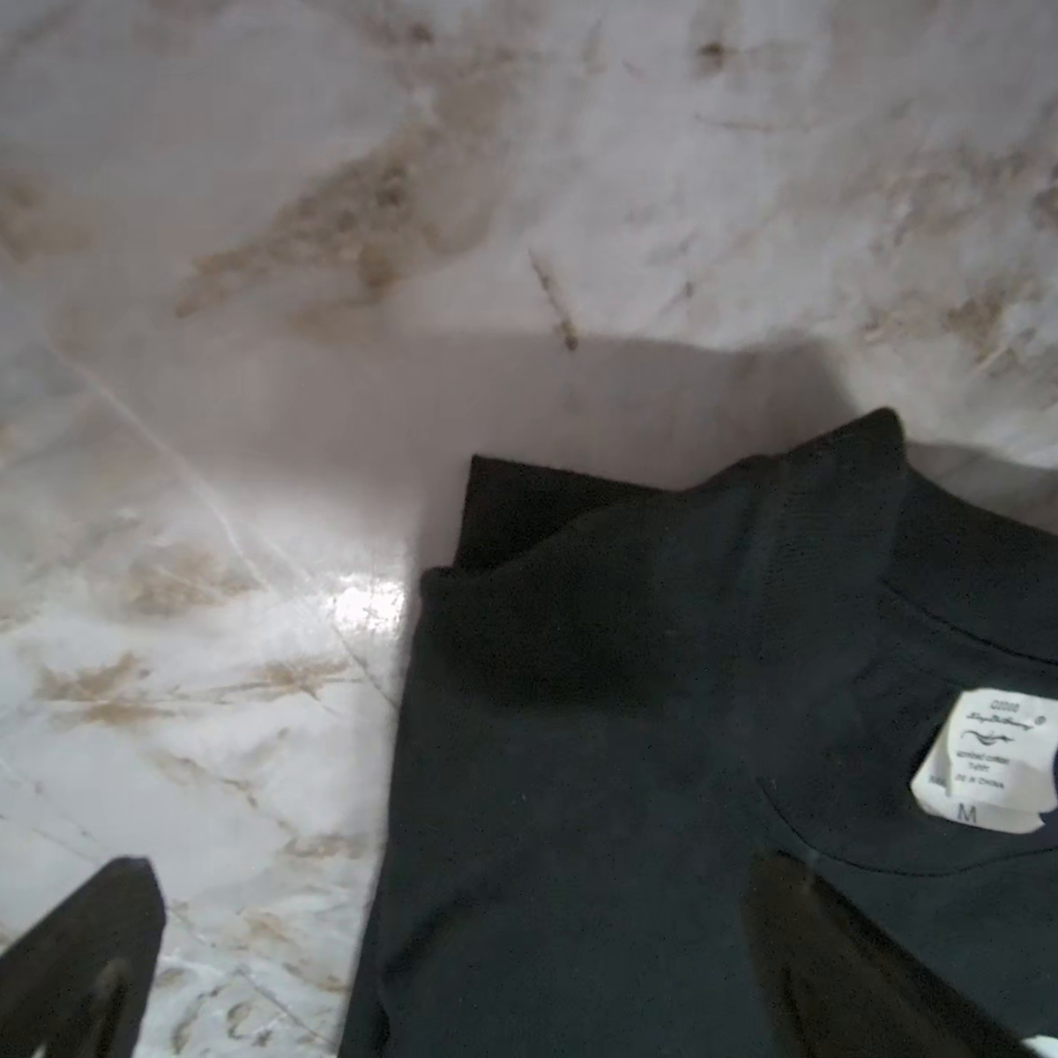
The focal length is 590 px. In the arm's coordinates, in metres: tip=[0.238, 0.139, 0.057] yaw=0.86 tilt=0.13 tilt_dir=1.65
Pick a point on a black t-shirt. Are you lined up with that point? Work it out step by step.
Black t-shirt: at (693, 666)
Spot straight below the gripper: (440, 686)
Error right in the image ≈ 0.046 m
Error up in the image ≈ 0.021 m
Image right, in the arm's axes = (cos(yaw), sin(yaw)) = (cos(0.86), sin(0.86)) = (0.652, 0.758)
Image up, in the arm's axes = (-sin(yaw), cos(yaw)) = (-0.758, 0.652)
Move = error right × image right + error up × image up = 0.046 × (0.652, 0.758) + 0.021 × (-0.758, 0.652) = (0.014, 0.049) m
Target = tip + move = (0.238, 0.139) + (0.014, 0.049) = (0.252, 0.188) m
Distance to move = √(0.014² + 0.049²) = 0.051 m
Lined up (within 0.02 m)? 0.051 ≥ 0.02, so no
